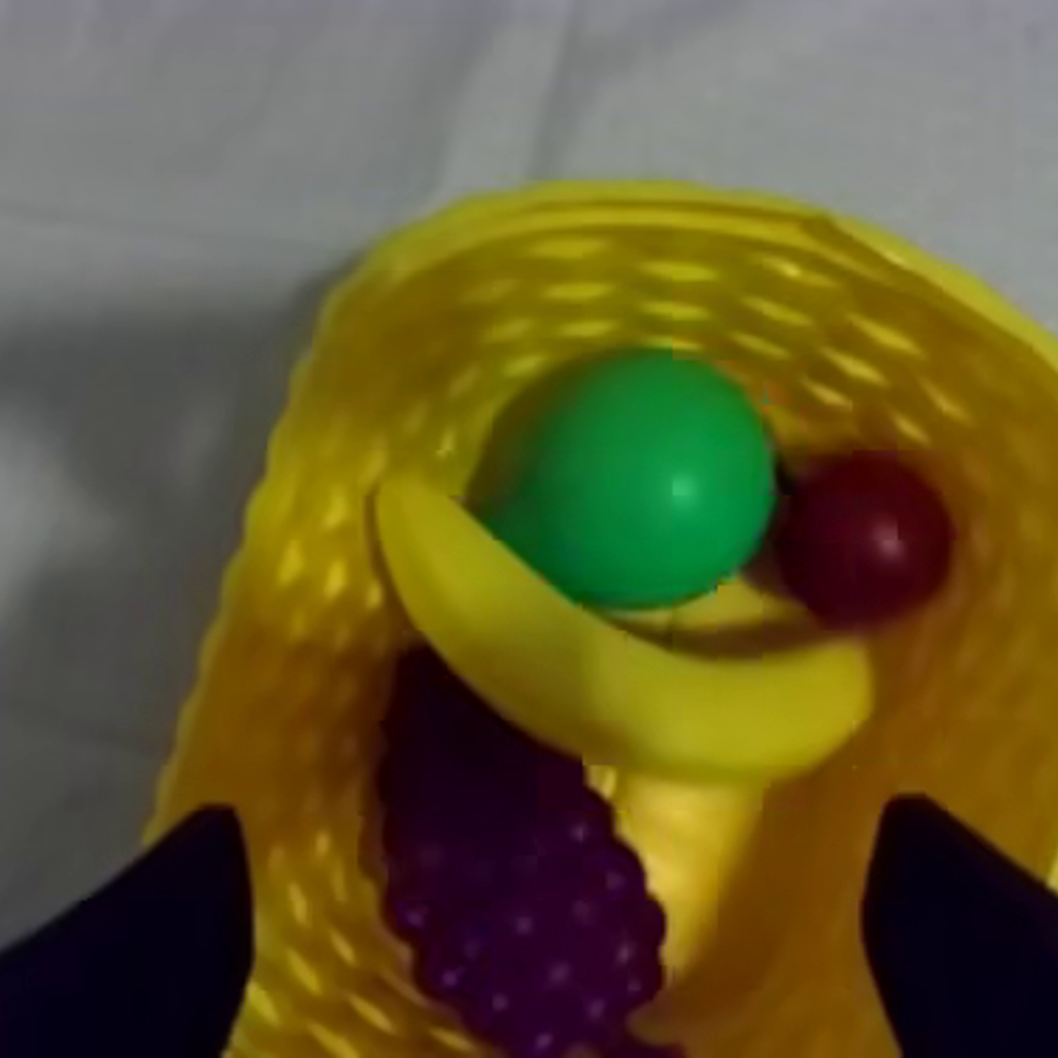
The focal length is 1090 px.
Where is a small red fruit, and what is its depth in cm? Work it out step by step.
Position in the image: (862, 527)
Edges: (783, 578), (942, 499)
Size in pixels = sqrt((942 - 783)**2 + (578 - 499)**2) = 178 px
True size ~ 5.0 cm
Depth = focal length * true size / size in pixels = 1090 * 5.0 / 178 = 30.6 cm
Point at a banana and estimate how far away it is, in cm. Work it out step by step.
Position in the image: (738, 713)
Edges: (395, 586), (850, 732)
Size in pixels = sqrt((850 - 395)**2 + (732 - 586)**2) = 478 px
True size ~ 13.0 cm
Depth = focal length * true size / size in pixels = 1090 * 13.0 / 478 = 29.6 cm
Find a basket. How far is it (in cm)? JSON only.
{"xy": [552, 274], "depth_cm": 25.4}
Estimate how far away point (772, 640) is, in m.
0.31
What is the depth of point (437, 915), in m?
0.26
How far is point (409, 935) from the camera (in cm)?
26.1
